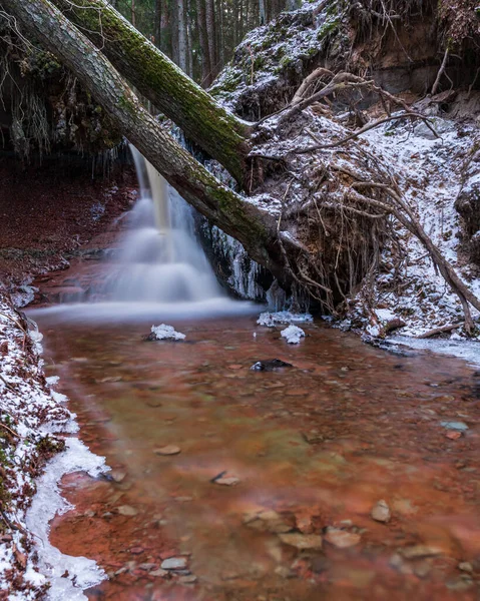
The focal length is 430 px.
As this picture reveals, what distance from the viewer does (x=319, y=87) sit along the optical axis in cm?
816

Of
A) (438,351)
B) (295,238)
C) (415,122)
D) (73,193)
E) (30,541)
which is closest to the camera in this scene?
(30,541)

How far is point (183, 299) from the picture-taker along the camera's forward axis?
24.7 ft

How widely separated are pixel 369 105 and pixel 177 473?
9088 mm

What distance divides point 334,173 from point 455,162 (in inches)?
88.8

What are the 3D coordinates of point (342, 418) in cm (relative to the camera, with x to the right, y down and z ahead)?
(63, 73, 268)

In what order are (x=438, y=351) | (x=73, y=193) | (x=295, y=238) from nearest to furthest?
(x=438, y=351) < (x=295, y=238) < (x=73, y=193)

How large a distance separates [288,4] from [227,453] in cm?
1374

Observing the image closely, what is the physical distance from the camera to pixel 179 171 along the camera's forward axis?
17.4 ft

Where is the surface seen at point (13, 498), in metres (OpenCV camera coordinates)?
(-0.87, 0.76, 1.66)

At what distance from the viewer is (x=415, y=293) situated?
16.9ft

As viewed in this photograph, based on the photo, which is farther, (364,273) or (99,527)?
(364,273)

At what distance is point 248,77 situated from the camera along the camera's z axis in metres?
8.71

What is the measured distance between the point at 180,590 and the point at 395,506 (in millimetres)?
950

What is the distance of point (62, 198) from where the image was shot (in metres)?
10.3

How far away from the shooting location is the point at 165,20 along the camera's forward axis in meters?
19.6

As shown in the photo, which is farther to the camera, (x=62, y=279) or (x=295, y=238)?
(x=62, y=279)

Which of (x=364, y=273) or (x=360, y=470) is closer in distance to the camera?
(x=360, y=470)

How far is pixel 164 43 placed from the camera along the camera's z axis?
2103 cm

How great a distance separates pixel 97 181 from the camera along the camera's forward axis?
1109cm

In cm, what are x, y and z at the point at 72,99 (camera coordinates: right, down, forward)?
(-328, -394, 851)

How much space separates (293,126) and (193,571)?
230 inches

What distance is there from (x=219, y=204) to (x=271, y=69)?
472cm
